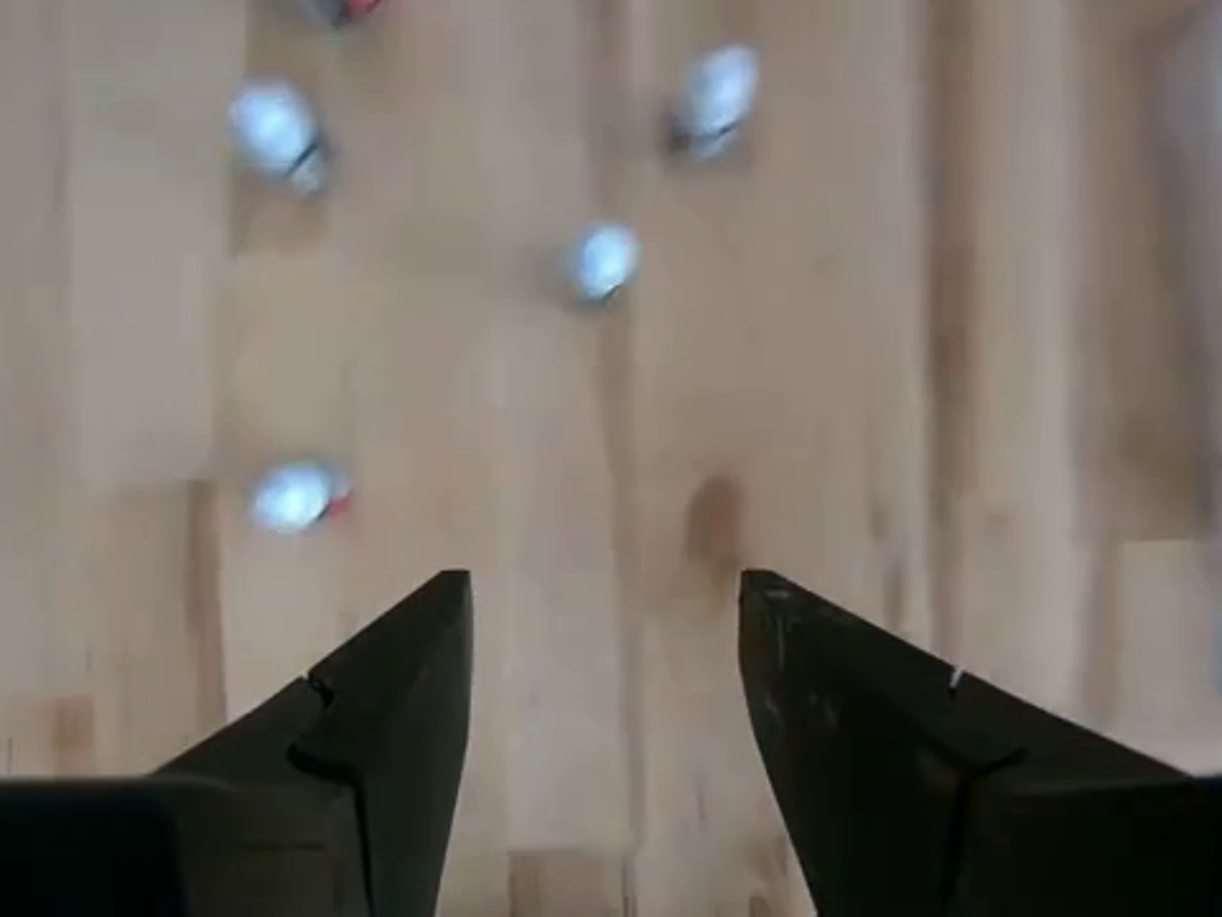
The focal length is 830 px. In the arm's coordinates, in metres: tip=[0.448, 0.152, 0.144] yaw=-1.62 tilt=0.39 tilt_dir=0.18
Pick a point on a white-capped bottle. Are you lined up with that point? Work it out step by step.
White-capped bottle: at (304, 492)
Where the gripper would land: (613, 531)
Offset right in the picture ≈ -0.083 m
Offset up in the picture ≈ 0.013 m
Picture right, in the arm's axes = (cos(yaw), sin(yaw)) = (cos(-1.62), sin(-1.62)) = (-0.049, -0.999)
Picture up, in the arm's axes = (-sin(yaw), cos(yaw)) = (0.999, -0.049)
Move = offset right * picture right + offset up * picture up = -0.083 * (-0.049, -0.999) + 0.013 * (0.999, -0.049) = (0.017, 0.082) m
Target = tip + move = (0.448, 0.152) + (0.017, 0.082) = (0.465, 0.234) m
Distance to move = sqrt(0.017^2 + 0.082^2) = 0.084 m
Lined up (within 0.02 m)? 0.084 >= 0.02, so no
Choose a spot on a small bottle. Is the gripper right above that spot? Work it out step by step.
Small bottle: at (281, 141)
Where the gripper would land: (613, 531)
Offset right in the picture ≈ -0.087 m
Offset up in the picture ≈ 0.106 m
Picture right, in the arm's axes = (cos(yaw), sin(yaw)) = (cos(-1.62), sin(-1.62)) = (-0.049, -0.999)
Picture up, in the arm's axes = (-sin(yaw), cos(yaw)) = (0.999, -0.049)
Move = offset right * picture right + offset up * picture up = -0.087 * (-0.049, -0.999) + 0.106 * (0.999, -0.049) = (0.110, 0.082) m
Target = tip + move = (0.448, 0.152) + (0.110, 0.082) = (0.558, 0.234) m
Distance to move = sqrt(0.110^2 + 0.082^2) = 0.137 m
Lined up (within 0.02 m)? 0.137 >= 0.02, so no
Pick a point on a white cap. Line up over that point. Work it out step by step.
White cap: at (609, 250)
Where the gripper would land: (613, 531)
Offset right in the picture ≈ -0.001 m
Offset up in the picture ≈ 0.074 m
Picture right, in the arm's axes = (cos(yaw), sin(yaw)) = (cos(-1.62), sin(-1.62)) = (-0.049, -0.999)
Picture up, in the arm's axes = (-sin(yaw), cos(yaw)) = (0.999, -0.049)
Move = offset right * picture right + offset up * picture up = -0.001 * (-0.049, -0.999) + 0.074 * (0.999, -0.049) = (0.074, -0.003) m
Target = tip + move = (0.448, 0.152) + (0.074, -0.003) = (0.522, 0.149) m
Distance to move = sqrt(0.074^2 + (-0.003)^2) = 0.074 m
Lined up before the move (within 0.02 m)? 0.074 >= 0.02, so no
